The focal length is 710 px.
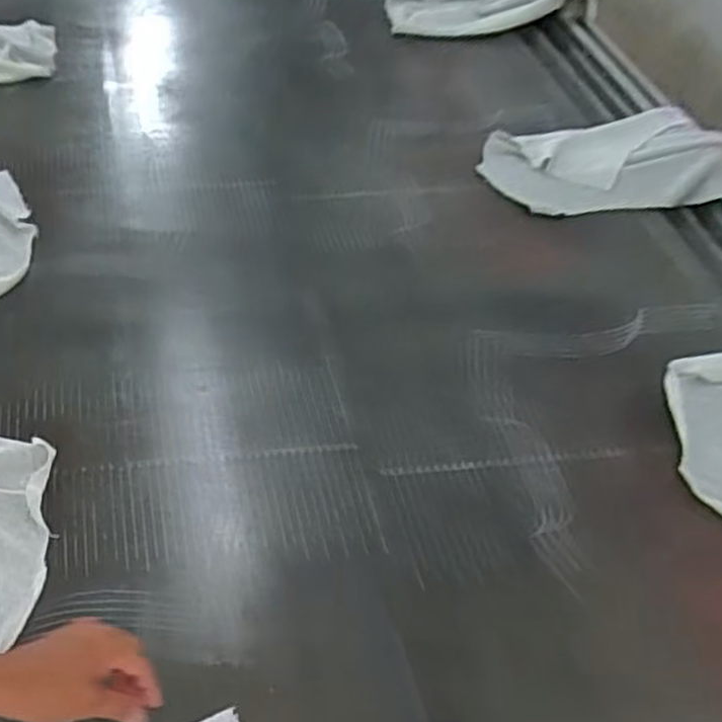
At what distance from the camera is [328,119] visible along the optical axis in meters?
1.28

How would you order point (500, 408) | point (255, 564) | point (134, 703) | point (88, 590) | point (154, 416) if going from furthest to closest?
point (500, 408)
point (154, 416)
point (255, 564)
point (88, 590)
point (134, 703)

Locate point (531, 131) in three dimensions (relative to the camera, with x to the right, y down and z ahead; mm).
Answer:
(241, -342, 1298)

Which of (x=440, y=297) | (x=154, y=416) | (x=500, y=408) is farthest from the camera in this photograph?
(x=440, y=297)

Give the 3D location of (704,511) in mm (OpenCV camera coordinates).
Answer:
(345, 168, 832)

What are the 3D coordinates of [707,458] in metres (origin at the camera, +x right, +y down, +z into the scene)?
(0.357, 0.116, 0.868)

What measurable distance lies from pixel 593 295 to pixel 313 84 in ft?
2.04

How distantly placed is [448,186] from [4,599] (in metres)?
0.91

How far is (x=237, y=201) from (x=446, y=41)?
2.033 ft

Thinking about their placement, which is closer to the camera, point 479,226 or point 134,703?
point 134,703

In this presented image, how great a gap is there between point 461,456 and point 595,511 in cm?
14.5

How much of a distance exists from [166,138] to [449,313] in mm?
545

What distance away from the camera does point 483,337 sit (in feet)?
3.16

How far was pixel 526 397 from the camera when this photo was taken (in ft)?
2.96

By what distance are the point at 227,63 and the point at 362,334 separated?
752 millimetres

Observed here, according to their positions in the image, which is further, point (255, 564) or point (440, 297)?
point (440, 297)

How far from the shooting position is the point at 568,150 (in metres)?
1.27

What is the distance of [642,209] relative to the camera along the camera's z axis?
1.19 metres

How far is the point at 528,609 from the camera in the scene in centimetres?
70.3

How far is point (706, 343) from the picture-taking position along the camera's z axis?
99.5 centimetres

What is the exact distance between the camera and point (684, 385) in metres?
0.94

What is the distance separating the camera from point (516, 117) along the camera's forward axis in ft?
4.32
